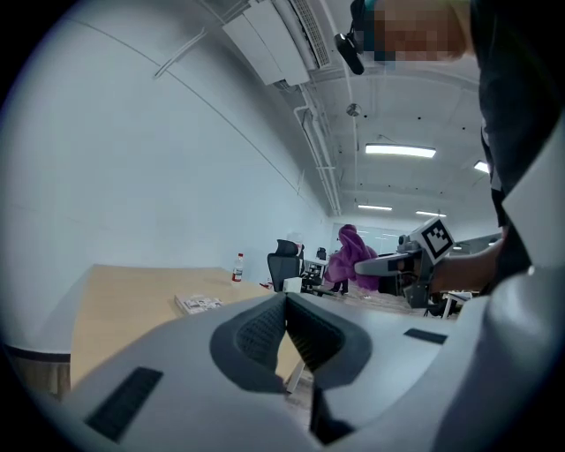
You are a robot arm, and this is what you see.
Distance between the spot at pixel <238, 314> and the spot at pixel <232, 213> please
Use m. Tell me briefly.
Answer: ~1.30 m
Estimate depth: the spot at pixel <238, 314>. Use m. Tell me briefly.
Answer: About 0.07 m.
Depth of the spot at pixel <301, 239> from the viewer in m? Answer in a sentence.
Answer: It's roughly 2.33 m from the lens.
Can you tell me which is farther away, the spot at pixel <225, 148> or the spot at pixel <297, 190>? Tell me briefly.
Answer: Probably the spot at pixel <297, 190>.
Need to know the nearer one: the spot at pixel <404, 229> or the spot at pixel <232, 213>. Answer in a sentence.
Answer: Pretty sure it's the spot at pixel <232, 213>.
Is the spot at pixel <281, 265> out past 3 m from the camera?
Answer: No
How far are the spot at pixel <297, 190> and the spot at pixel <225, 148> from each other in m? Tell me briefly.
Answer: Just about 1.64 m.
